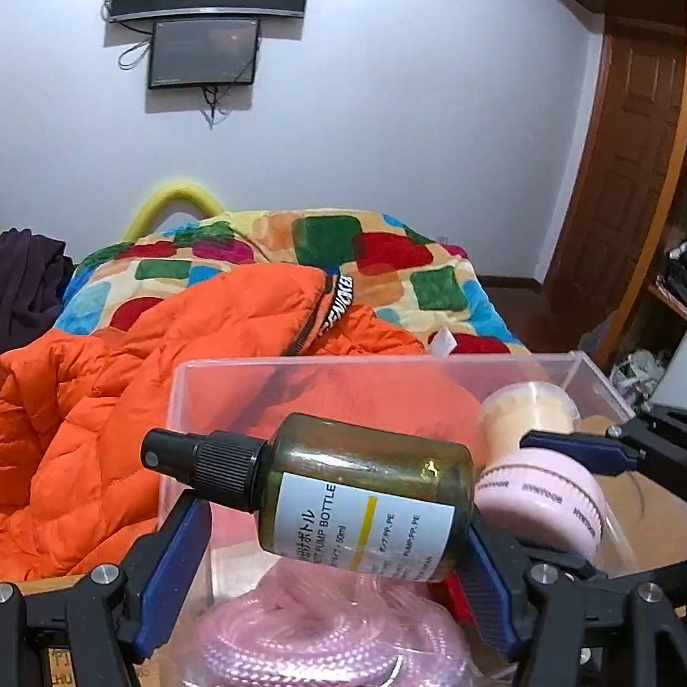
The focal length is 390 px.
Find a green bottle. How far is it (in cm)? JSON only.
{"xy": [339, 495], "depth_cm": 8.6}
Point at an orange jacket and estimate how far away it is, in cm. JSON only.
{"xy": [68, 495], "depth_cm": 21.0}
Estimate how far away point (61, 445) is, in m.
0.238
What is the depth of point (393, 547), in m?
0.085
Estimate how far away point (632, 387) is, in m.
1.221
